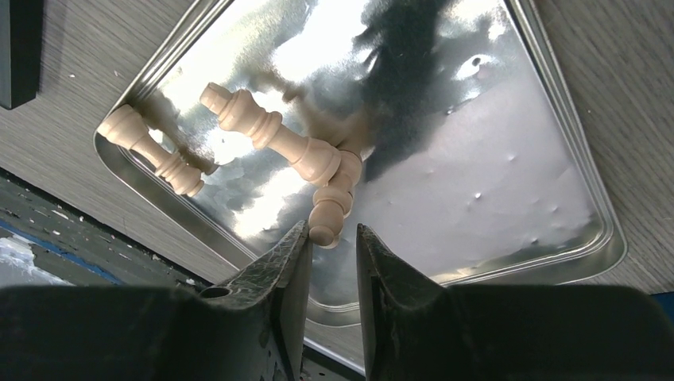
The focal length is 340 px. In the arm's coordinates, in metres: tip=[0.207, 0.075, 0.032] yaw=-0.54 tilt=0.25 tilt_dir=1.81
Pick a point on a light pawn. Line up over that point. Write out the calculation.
Light pawn: at (334, 199)
Spot straight below the gripper: (341, 195)
Error right in the picture ~ 0.002 m
Error up in the picture ~ 0.023 m
Picture right, in the arm's axes = (cos(yaw), sin(yaw)) = (cos(-0.54), sin(-0.54)) = (0.858, -0.514)
Picture up, in the arm's axes = (-sin(yaw), cos(yaw)) = (0.514, 0.858)
Move = error right * picture right + error up * picture up = 0.002 * (0.858, -0.514) + 0.023 * (0.514, 0.858) = (0.014, 0.019) m
Goal = tip + move = (0.207, 0.075) + (0.014, 0.019) = (0.221, 0.094) m
Distance to move = sqrt(0.014**2 + 0.019**2) = 0.024 m
Lined up before the move (within 0.02 m)? 0.024 >= 0.02, so no
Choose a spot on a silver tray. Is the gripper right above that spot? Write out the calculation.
Silver tray: at (493, 182)
Spot straight below the gripper: (341, 195)
Error right in the picture ~ 0.065 m
Error up in the picture ~ 0.019 m
Picture right, in the arm's axes = (cos(yaw), sin(yaw)) = (cos(-0.54), sin(-0.54)) = (0.858, -0.514)
Picture up, in the arm's axes = (-sin(yaw), cos(yaw)) = (0.514, 0.858)
Move = error right * picture right + error up * picture up = 0.065 * (0.858, -0.514) + 0.019 * (0.514, 0.858) = (0.066, -0.017) m
Goal = tip + move = (0.207, 0.075) + (0.066, -0.017) = (0.273, 0.058) m
Distance to move = sqrt(0.066**2 + (-0.017)**2) = 0.068 m
Lined up (within 0.02 m)? 0.068 >= 0.02, so no
